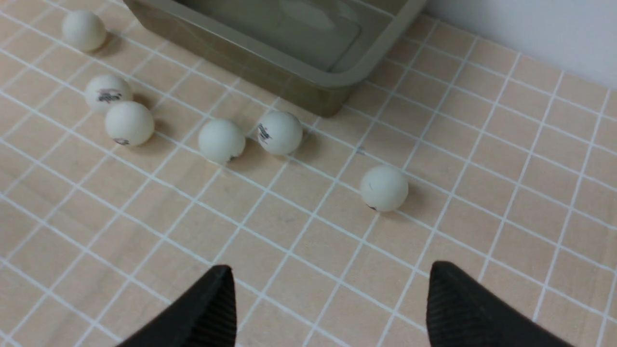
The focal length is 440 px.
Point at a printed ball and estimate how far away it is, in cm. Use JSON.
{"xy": [221, 136], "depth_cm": 36.8}
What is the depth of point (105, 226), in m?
0.36
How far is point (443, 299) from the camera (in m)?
0.11
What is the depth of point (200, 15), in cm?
36.3
